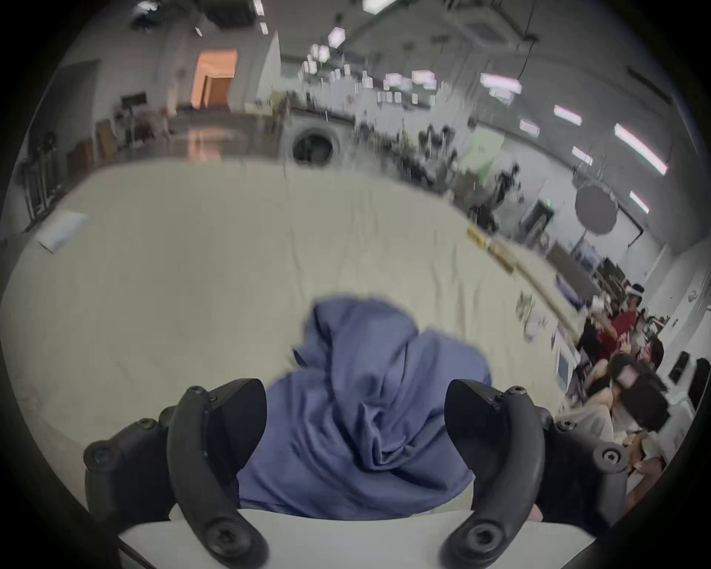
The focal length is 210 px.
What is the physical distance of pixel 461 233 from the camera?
0.84m

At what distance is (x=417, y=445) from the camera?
0.18 meters

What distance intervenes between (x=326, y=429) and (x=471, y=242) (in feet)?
2.93

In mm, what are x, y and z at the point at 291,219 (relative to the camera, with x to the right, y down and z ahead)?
(-151, -153, 461)

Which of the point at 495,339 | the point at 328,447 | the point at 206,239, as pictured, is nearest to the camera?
the point at 328,447

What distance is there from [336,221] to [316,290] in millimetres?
249

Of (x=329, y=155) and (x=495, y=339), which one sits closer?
(x=495, y=339)

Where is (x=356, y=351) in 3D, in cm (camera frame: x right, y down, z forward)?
(0.0, 7.4, 22.4)

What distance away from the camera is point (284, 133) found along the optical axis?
1.35 metres

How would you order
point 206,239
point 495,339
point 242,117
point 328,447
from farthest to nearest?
point 242,117, point 495,339, point 206,239, point 328,447

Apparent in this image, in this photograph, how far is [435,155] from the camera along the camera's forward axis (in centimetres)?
409.6

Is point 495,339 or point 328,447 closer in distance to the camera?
point 328,447

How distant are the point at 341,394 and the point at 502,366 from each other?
0.37 metres

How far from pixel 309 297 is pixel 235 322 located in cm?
12.0

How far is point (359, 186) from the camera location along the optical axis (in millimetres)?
803

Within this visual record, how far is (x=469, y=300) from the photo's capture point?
47.8 centimetres

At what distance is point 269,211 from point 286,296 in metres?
0.26

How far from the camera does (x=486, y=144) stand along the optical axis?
385.6 cm

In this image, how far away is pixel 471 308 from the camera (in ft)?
1.50

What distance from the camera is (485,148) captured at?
12.783 feet

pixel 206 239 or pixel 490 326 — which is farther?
pixel 490 326

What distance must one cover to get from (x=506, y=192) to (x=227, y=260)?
5.17 meters

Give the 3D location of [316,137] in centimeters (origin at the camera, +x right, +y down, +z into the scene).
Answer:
(-34.3, -126.1, 149.5)
